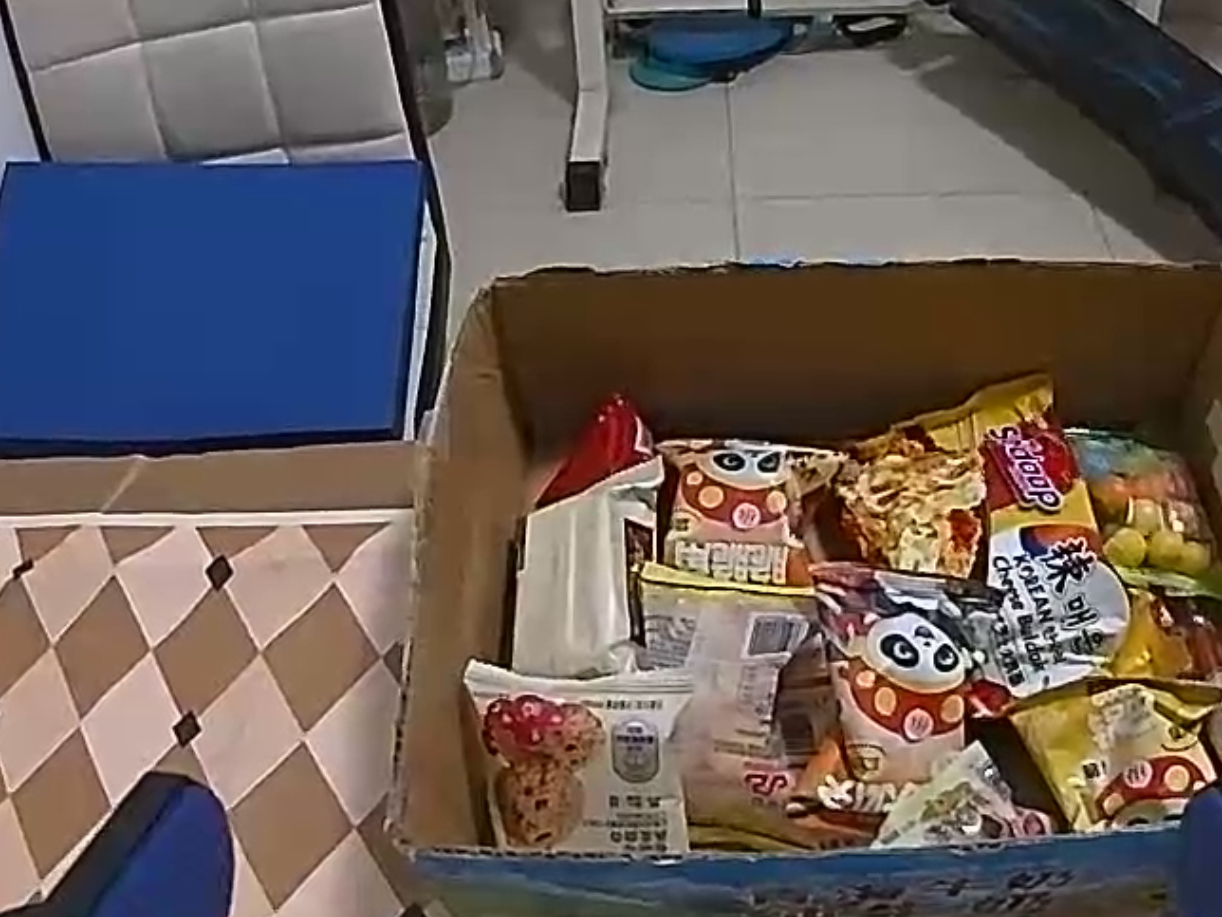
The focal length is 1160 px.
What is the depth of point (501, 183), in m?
1.864
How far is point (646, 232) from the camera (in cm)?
176.1
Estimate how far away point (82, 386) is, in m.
0.878
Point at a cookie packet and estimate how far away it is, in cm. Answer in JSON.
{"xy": [577, 756], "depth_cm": 38.2}
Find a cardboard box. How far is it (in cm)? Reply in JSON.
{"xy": [809, 354], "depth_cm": 50.0}
